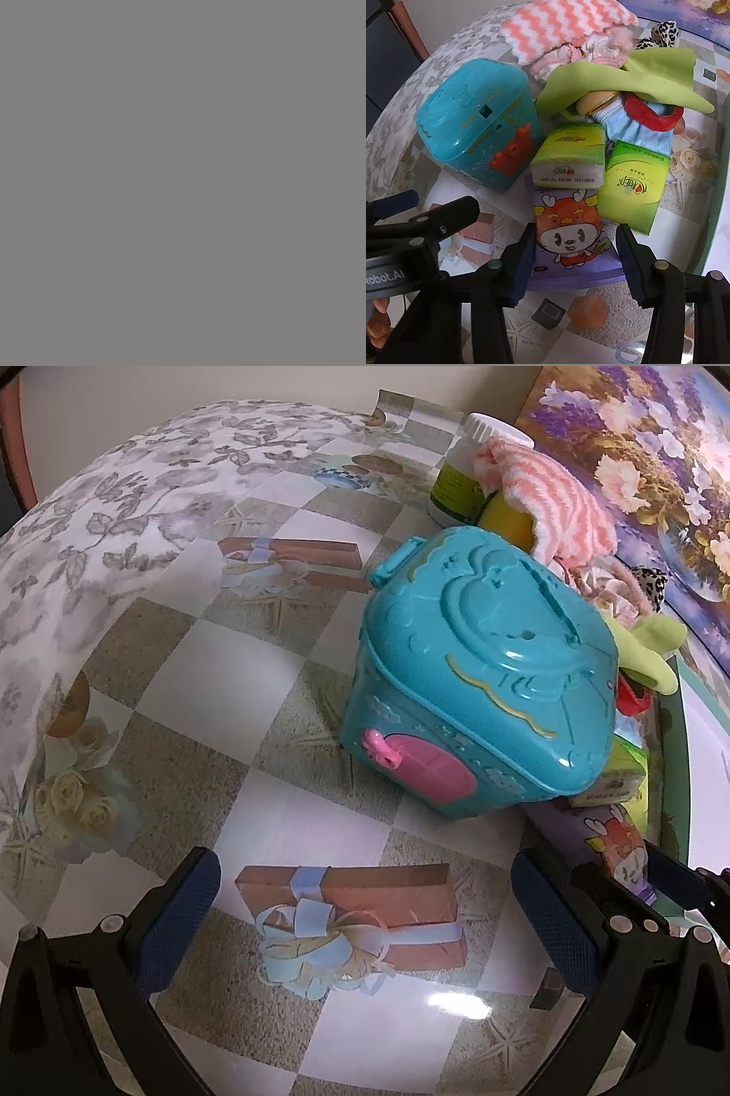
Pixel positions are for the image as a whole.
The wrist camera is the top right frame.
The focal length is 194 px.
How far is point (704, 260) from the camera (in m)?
0.100
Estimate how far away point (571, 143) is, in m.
0.131
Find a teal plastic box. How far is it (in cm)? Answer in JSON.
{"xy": [477, 121], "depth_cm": 9.6}
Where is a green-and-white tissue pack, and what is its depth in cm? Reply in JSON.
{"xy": [569, 156], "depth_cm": 11.8}
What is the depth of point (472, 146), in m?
0.099
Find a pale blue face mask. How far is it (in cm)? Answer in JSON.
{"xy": [631, 133], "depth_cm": 15.8}
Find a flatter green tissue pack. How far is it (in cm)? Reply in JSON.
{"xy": [630, 184], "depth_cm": 13.4}
